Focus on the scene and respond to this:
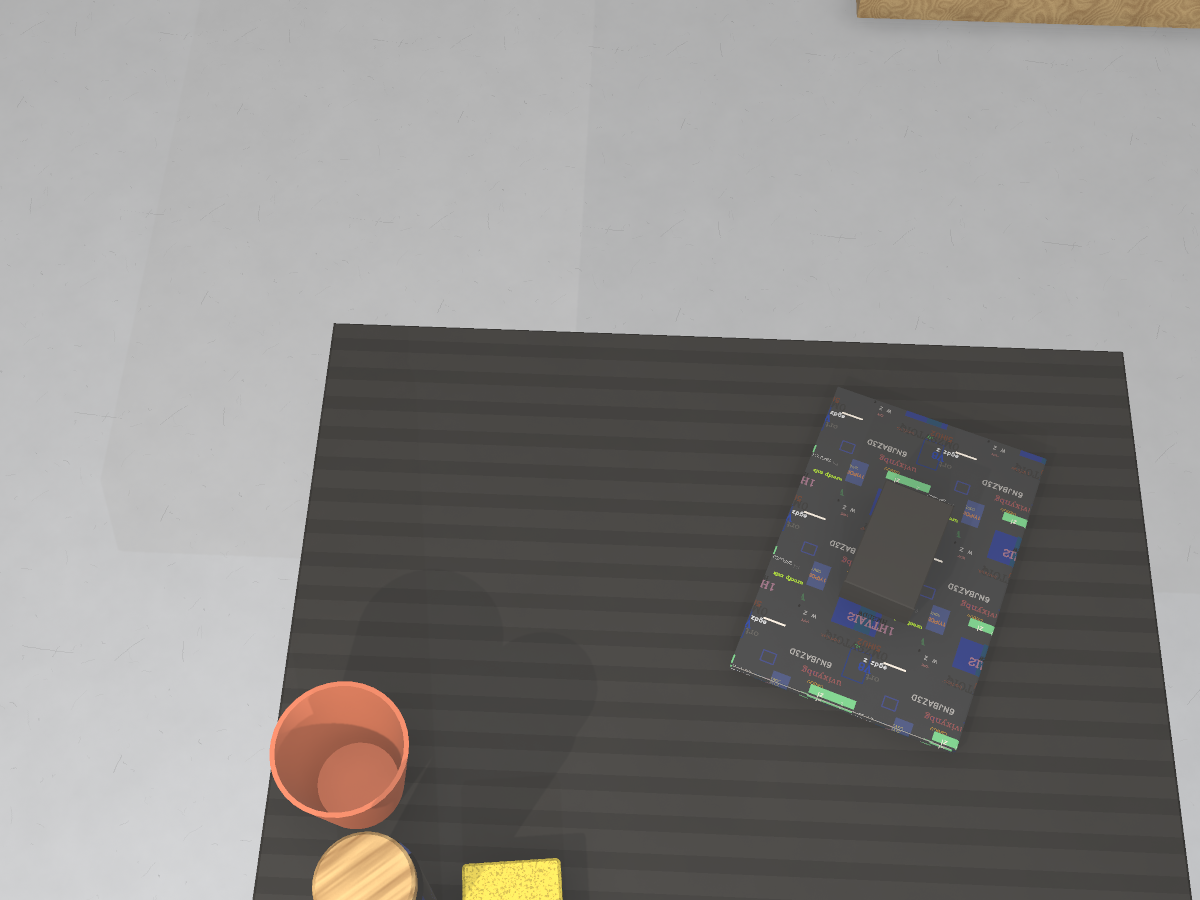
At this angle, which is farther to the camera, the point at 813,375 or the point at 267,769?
the point at 267,769

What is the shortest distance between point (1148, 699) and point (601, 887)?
385 millimetres

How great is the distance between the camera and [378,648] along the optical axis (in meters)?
1.043

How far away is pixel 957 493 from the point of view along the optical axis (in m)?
1.084

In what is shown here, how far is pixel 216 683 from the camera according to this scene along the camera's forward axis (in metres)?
1.743

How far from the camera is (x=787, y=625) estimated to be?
1.040m

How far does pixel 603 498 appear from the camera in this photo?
109.3 cm

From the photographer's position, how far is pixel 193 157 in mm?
2074

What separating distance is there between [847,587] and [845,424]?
0.136 metres

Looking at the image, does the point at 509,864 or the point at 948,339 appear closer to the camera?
the point at 509,864

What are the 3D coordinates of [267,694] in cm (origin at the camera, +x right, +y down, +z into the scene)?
(-37.5, 27.6, 173.7)

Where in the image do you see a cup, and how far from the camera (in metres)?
(341, 754), 1.006 metres

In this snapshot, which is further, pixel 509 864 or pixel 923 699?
pixel 923 699

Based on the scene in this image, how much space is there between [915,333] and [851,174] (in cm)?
25.5

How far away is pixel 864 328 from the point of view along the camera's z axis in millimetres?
1951

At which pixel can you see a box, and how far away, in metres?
(896, 552), 1.033 metres

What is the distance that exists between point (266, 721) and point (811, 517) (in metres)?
0.869

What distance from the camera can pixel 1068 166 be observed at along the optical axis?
2064mm

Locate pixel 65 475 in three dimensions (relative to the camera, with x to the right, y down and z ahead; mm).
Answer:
(-647, 31, 1860)
